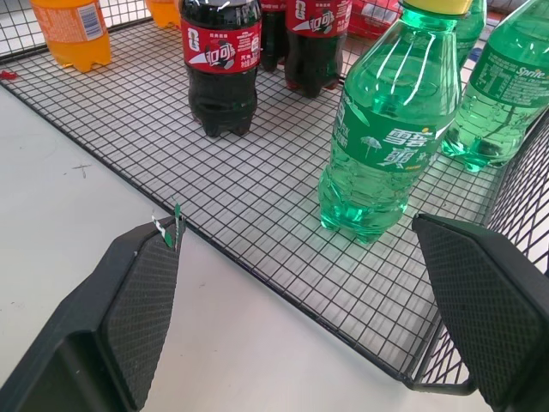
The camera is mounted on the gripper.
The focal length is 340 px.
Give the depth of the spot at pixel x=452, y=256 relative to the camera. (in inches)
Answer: 3.2in
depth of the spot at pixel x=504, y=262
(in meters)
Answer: 0.068m
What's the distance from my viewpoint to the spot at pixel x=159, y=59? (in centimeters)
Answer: 41.3cm
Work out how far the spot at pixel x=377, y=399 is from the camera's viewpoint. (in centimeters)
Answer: 17.8cm
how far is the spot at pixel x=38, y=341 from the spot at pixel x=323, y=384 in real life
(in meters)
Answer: 0.160m
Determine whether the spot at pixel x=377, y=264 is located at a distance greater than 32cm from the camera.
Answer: no
